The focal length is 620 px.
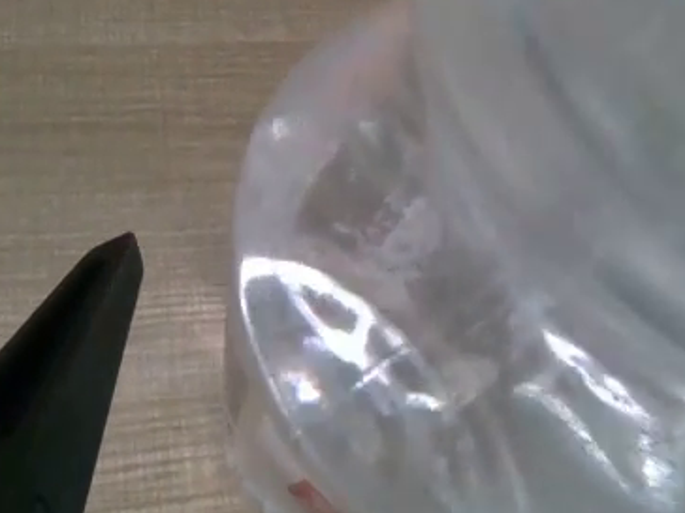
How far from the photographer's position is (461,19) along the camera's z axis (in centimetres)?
29.0

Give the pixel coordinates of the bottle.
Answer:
(522, 322)

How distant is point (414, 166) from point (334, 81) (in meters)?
0.049

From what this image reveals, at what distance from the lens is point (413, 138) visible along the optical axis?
0.828ft

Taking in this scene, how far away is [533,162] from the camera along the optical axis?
0.251m

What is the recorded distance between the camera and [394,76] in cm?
26.7

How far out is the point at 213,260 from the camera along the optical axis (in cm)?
20.8

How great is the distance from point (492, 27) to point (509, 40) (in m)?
0.011

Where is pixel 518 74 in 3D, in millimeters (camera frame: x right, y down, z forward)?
(78, -81, 276)

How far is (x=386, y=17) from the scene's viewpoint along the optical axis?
277 mm

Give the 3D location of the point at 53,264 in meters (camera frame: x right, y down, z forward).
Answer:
(-0.094, 0.002, 0.196)

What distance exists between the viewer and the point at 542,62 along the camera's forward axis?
277 mm

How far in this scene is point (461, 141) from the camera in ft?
0.837
